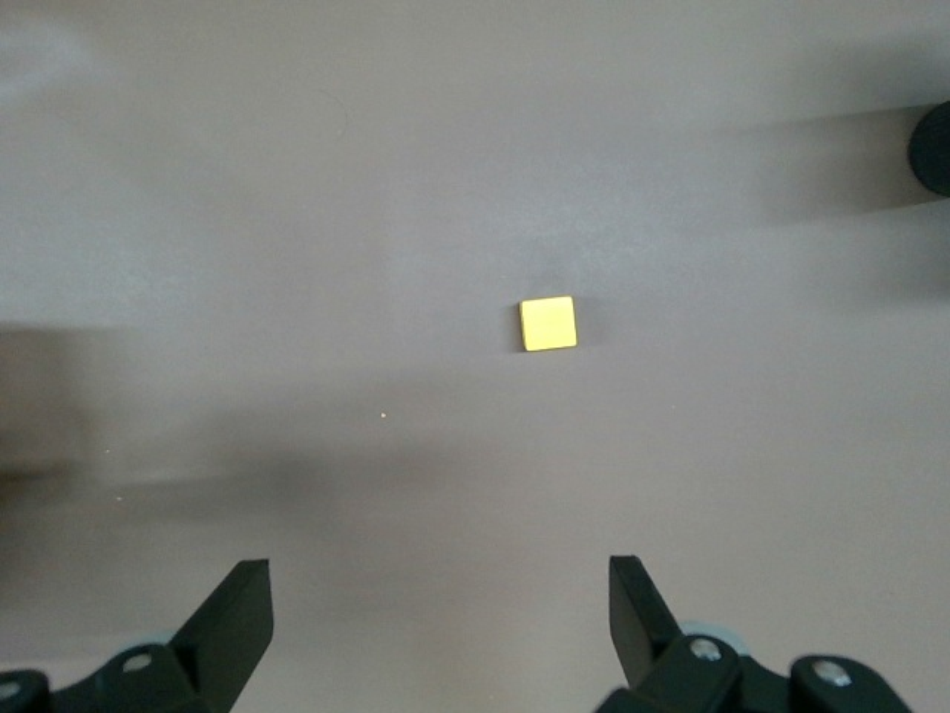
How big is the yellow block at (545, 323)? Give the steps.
Physical size ≈ 5.0 cm
Opposite edges: (523, 326), (573, 320)
Size in the image = √((573 - 523)² + (326 - 320)²) = 50 px
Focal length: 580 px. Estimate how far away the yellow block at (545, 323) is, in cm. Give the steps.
Distance from the camera = focal length · physical size / size in the image = 580 · 5.0 / 50 = 58.0 cm
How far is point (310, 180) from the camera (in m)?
0.599
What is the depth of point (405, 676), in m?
0.651
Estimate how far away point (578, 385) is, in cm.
61.3
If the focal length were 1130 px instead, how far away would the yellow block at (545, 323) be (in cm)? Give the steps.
Distance from the camera = focal length · physical size / size in the image = 1130 · 5.0 / 50 = 113.0 cm
